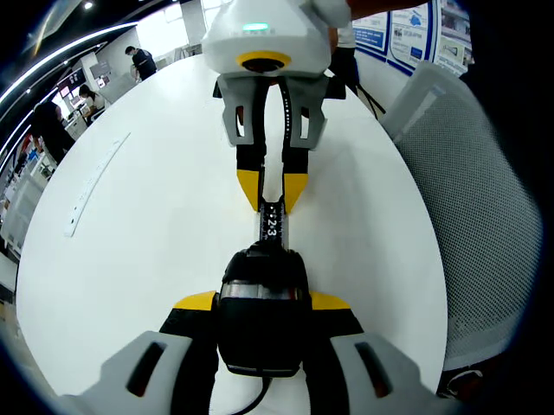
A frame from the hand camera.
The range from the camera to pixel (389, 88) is 151.3 cm.
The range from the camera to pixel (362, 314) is 12.9 cm.
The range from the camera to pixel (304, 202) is 19.4 cm.
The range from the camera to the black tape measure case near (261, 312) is 7.4 cm.
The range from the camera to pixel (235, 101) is 13.0 cm.
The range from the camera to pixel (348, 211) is 18.6 cm.
